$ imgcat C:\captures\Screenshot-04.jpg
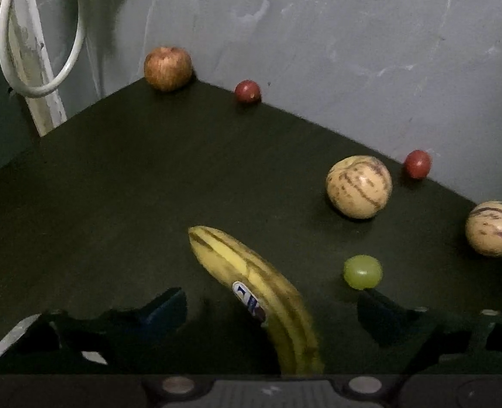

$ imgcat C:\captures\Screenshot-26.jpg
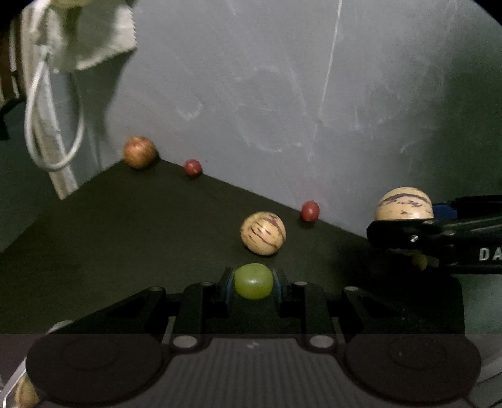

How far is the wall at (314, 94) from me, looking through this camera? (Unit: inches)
9.8in
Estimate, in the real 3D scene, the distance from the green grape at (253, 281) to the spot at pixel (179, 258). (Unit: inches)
6.2in
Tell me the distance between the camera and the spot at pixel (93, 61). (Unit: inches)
11.2in
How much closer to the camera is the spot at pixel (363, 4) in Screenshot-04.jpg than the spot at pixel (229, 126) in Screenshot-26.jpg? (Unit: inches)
3.6in
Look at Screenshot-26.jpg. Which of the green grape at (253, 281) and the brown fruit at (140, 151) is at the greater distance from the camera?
the brown fruit
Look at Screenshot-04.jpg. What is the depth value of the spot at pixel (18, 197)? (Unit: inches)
10.6in
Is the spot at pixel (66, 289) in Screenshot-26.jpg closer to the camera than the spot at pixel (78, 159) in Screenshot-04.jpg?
yes
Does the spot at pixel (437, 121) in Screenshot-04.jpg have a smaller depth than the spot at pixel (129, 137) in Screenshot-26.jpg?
yes
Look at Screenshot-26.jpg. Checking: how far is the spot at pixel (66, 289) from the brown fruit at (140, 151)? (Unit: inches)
10.4in
